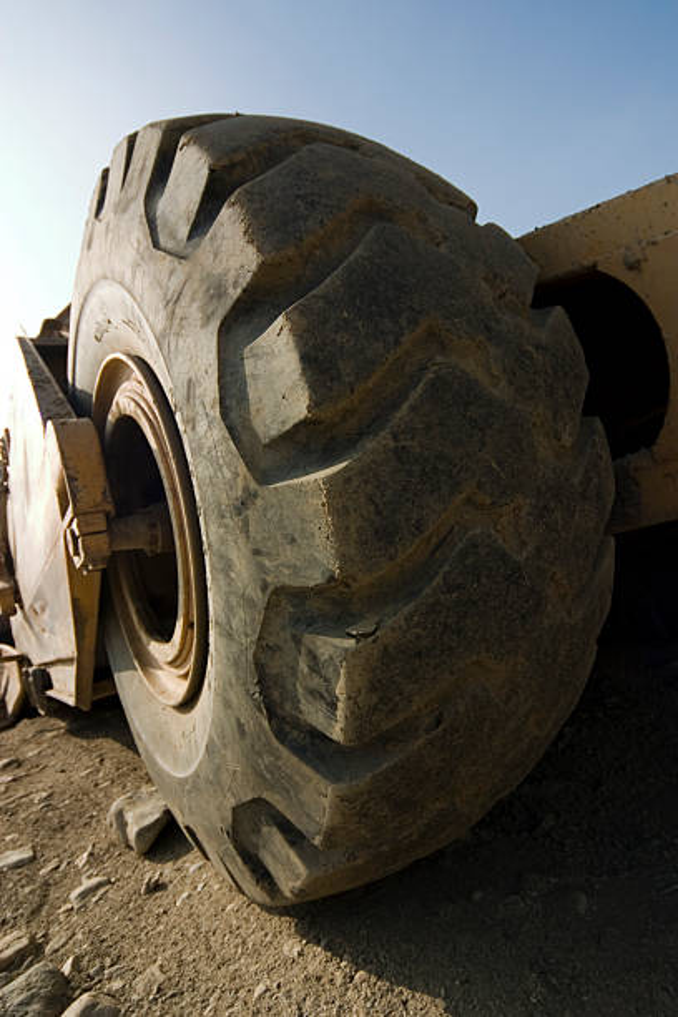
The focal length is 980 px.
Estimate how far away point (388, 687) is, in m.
1.356
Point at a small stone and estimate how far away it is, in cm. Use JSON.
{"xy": [138, 818], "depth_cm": 200.3}
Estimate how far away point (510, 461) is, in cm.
141.9
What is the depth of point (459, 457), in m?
1.376
